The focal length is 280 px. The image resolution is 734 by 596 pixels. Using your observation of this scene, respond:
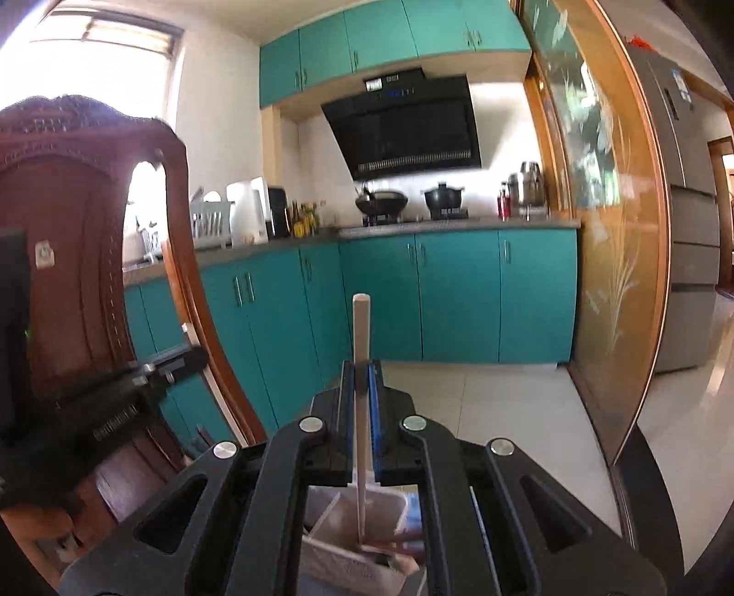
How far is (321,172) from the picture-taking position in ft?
6.381

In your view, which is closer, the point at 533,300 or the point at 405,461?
the point at 405,461

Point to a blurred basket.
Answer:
(353, 562)

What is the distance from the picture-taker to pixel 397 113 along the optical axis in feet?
4.617

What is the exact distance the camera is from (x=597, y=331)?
885 millimetres

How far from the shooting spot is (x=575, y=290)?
1101 mm

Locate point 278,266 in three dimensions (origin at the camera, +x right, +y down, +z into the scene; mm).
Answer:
(-335, -121, 1062)

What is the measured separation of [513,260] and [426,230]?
45.2 cm

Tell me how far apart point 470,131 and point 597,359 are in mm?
1398

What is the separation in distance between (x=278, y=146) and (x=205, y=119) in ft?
1.855

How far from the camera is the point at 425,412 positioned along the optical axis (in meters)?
1.142

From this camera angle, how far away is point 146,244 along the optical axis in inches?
34.59

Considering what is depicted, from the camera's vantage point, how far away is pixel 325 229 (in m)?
1.964

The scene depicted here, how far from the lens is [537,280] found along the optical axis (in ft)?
3.848

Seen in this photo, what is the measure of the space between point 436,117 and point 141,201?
1618 mm

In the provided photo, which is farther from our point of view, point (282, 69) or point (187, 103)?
point (282, 69)

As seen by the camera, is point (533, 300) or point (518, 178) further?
point (518, 178)

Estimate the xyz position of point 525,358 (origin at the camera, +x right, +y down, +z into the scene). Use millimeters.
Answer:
(847, 322, 1289)
